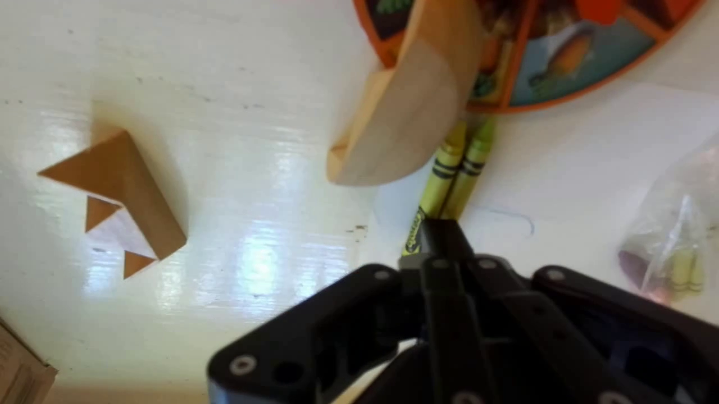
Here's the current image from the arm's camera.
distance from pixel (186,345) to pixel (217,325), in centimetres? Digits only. 3.6
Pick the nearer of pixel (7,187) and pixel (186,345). pixel (7,187)
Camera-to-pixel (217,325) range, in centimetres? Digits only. 24.6
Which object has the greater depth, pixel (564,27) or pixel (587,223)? pixel (587,223)
